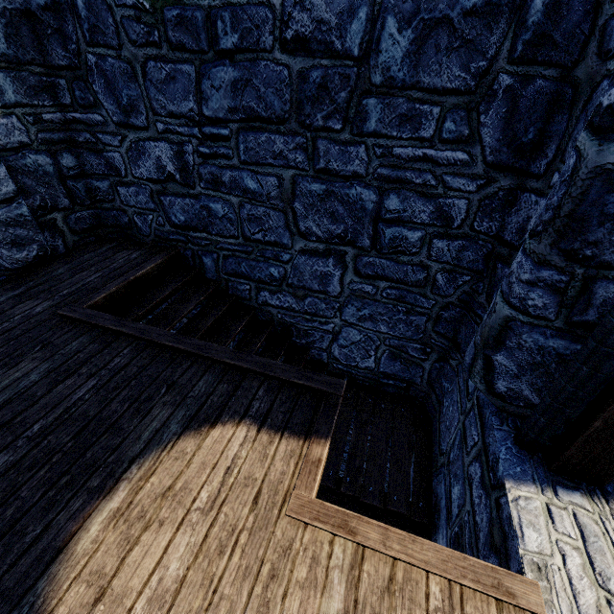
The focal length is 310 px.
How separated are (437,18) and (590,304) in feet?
8.87

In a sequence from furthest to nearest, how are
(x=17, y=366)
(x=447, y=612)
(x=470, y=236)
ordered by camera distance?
(x=470, y=236)
(x=17, y=366)
(x=447, y=612)

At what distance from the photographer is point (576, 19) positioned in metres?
2.41

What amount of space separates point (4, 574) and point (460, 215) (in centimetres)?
460

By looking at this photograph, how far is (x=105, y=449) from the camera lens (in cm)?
230

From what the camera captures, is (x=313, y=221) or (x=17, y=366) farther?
(x=313, y=221)

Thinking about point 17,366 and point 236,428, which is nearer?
point 236,428

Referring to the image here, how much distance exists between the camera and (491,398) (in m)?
2.75

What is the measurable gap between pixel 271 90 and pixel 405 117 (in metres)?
1.49

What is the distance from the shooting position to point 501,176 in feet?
10.3

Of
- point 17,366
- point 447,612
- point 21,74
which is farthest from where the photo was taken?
point 21,74

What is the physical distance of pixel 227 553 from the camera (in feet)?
6.01

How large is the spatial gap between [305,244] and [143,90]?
276 cm

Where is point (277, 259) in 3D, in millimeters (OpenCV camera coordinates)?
(-433, -703, 4547)

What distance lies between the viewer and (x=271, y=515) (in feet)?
6.57

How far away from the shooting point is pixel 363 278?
4285mm

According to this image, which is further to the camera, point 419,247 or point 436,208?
point 419,247

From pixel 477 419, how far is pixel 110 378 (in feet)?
11.7

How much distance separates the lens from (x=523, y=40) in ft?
8.56

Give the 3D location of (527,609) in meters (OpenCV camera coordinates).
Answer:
(1.21, 1.66, 1.68)

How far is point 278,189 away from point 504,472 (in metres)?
3.73

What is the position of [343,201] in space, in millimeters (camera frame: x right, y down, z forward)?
(457, -1300, 3799)

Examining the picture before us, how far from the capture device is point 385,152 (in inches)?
133
